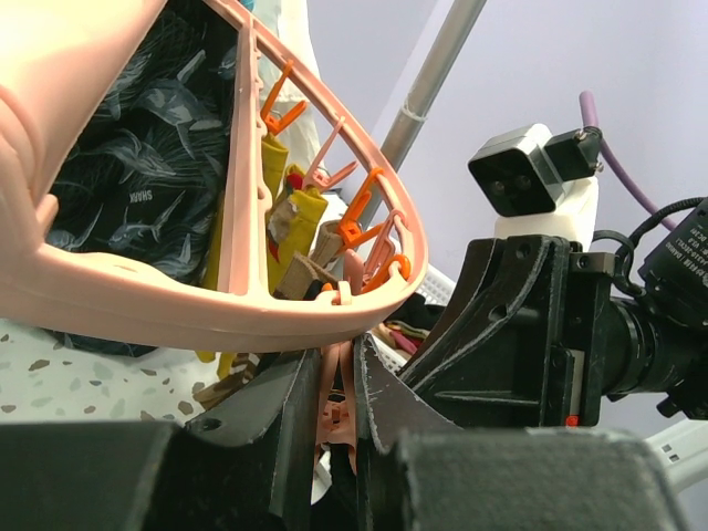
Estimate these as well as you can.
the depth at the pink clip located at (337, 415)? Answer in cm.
The depth is 13.7 centimetres.
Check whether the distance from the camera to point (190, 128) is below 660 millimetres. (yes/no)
yes
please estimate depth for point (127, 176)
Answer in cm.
Somewhere near 37.6 centimetres.
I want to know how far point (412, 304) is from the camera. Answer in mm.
I'd say 701 millimetres.
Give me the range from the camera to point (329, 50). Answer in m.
That's 0.824 metres.
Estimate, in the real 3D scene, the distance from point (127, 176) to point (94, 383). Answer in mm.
That's roughly 229 millimetres.
